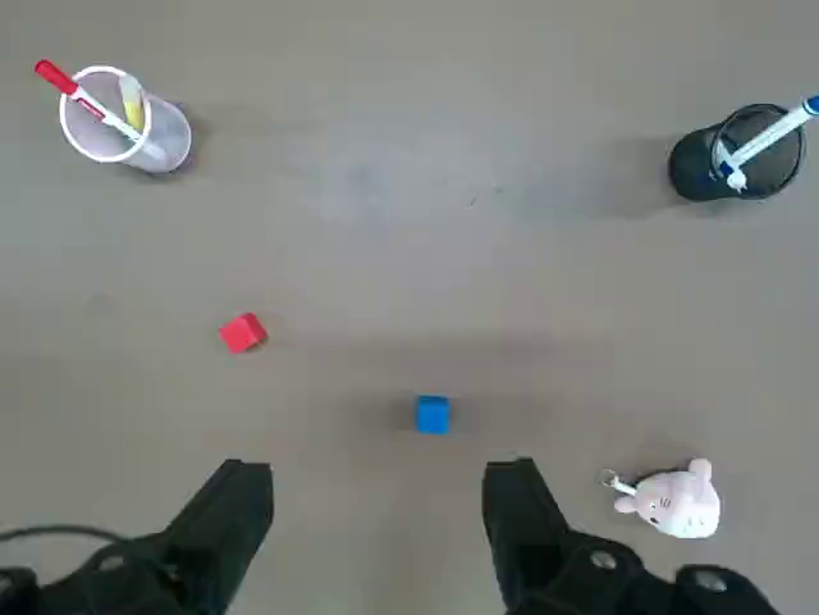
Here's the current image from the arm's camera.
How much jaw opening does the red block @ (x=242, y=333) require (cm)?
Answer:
4.6 cm
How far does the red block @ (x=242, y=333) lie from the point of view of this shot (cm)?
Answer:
57.1 cm
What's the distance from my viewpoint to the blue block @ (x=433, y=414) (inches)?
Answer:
22.8 in
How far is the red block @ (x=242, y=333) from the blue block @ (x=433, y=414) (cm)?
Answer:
24.0 cm
